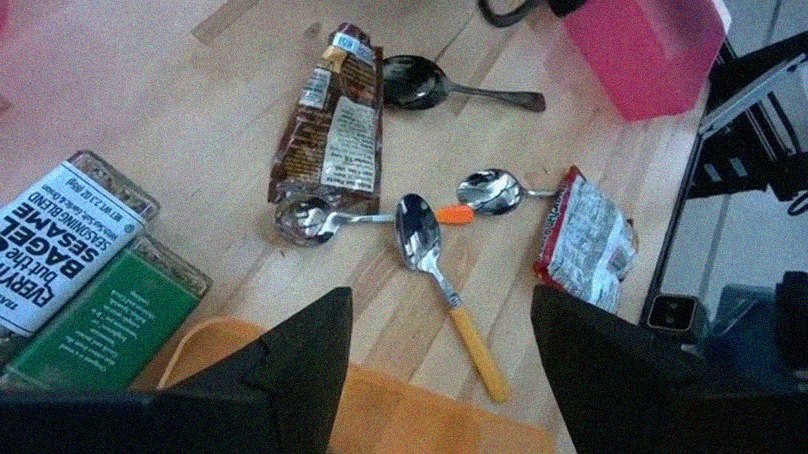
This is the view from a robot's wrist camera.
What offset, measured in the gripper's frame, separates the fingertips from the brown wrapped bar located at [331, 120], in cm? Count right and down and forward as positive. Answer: -6.2, -3.1, +18.7
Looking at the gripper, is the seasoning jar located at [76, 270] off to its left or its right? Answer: left
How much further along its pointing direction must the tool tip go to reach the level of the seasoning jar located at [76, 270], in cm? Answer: 6.2
